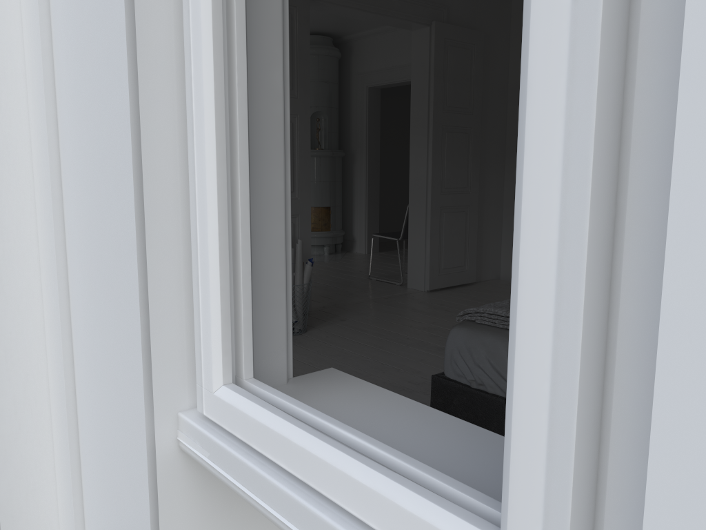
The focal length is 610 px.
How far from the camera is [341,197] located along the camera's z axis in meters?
8.03

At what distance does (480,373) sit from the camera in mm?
2185

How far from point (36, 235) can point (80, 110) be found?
46 cm

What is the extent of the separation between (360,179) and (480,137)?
2500mm

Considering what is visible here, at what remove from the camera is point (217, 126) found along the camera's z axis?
622 mm

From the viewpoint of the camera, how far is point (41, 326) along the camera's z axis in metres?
1.68

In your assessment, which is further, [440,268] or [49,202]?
[440,268]

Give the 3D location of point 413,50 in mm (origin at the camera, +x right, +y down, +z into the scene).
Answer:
(535, -1884, 5419)

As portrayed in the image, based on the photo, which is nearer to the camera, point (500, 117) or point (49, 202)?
point (49, 202)

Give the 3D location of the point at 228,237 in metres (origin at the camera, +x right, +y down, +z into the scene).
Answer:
(-0.13, -0.03, 0.65)

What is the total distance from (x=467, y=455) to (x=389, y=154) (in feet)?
28.9

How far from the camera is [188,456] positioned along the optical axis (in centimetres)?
73

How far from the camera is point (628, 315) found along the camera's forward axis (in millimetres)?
324

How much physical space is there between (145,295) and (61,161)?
97 cm

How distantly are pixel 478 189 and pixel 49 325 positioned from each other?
4706mm

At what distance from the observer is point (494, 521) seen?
16.6 inches

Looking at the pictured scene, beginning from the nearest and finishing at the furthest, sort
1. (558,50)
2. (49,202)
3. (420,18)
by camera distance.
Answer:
1. (558,50)
2. (49,202)
3. (420,18)

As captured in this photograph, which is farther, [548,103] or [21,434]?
[21,434]

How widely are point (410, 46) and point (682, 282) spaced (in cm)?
730

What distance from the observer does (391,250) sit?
848 cm

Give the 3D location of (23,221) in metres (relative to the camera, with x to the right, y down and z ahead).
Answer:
(-0.87, -0.11, 1.62)

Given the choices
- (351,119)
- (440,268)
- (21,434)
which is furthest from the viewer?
(351,119)

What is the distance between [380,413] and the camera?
717 millimetres
